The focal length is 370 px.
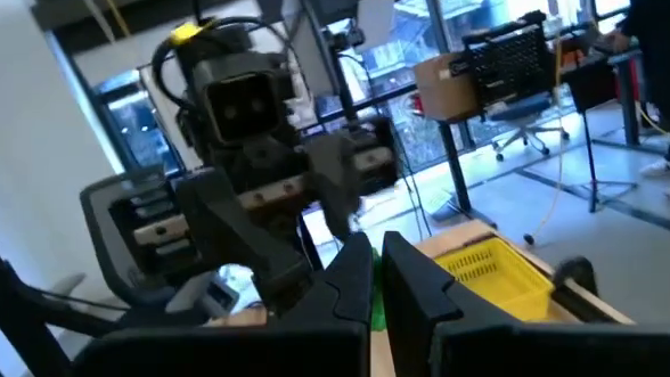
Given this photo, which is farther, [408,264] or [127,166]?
[127,166]

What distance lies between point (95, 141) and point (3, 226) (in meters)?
0.896

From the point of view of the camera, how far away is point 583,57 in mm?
2308

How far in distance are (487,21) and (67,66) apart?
146.09 inches

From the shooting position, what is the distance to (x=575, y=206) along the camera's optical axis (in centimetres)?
226.2

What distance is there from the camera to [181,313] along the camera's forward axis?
1.223 metres

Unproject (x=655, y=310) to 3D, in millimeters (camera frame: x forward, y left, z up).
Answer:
(1399, -1260, -480)

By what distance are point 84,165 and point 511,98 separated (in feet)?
11.003

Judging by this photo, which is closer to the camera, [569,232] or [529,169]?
[569,232]

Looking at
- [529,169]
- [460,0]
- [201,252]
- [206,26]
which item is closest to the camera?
[201,252]

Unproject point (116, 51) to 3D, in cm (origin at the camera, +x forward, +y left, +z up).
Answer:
(313.9, 184.3, 115.4)

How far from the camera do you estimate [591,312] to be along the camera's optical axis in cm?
44.5

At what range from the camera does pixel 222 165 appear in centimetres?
24.5

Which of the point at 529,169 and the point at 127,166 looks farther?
the point at 127,166

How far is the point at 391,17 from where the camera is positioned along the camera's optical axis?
9.616ft

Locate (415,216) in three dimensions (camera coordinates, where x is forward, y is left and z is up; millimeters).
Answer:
(2859, -626, -222)

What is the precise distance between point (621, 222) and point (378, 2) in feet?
7.388

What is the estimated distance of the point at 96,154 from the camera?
3.227m

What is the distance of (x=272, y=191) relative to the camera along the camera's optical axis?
0.242 metres

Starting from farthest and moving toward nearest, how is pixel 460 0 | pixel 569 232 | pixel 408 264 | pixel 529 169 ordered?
1. pixel 460 0
2. pixel 529 169
3. pixel 569 232
4. pixel 408 264

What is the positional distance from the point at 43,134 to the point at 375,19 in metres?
2.840

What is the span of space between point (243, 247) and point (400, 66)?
3560mm

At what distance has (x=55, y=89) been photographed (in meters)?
3.068
